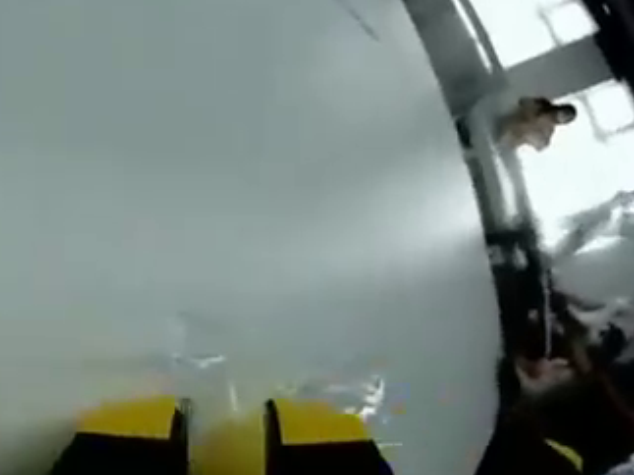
Q: Work out how far the crinkled wrap at (334, 383) is from the camera's viewpoint.
A: 21.5 cm
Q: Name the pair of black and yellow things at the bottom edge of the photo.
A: Gripper fingers
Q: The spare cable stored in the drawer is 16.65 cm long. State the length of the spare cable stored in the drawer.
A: 16.65 cm
Q: Give the depth of pixel (55, 407) relative to the camera.
A: 9.2 cm
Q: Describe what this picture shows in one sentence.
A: A blurry, tilted view over a smooth pale surface, with two black and yellow gripper fingers at the bottom edge and a cluttered, brightly lit background on the right.
